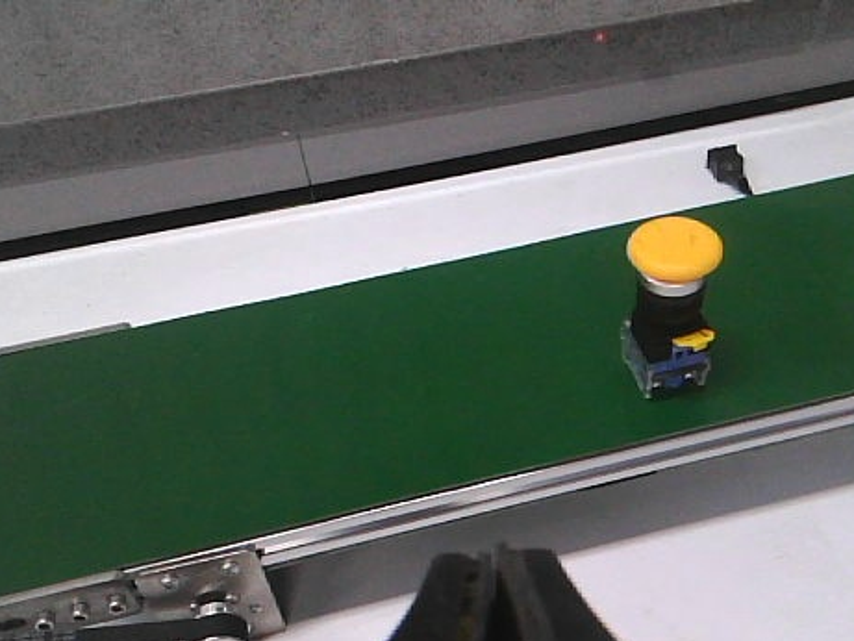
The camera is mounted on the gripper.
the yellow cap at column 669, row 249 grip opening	1.5in
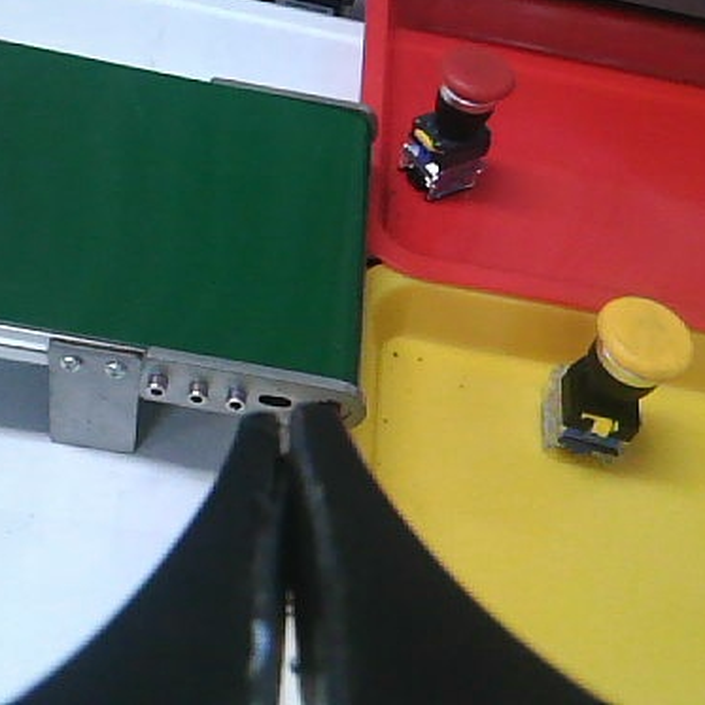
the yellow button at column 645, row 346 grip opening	1.4in
